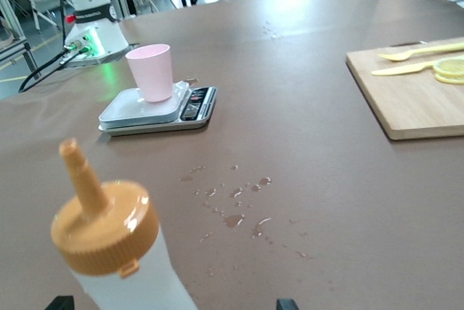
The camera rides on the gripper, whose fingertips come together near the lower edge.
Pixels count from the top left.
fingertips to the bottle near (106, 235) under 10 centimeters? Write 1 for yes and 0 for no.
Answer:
1
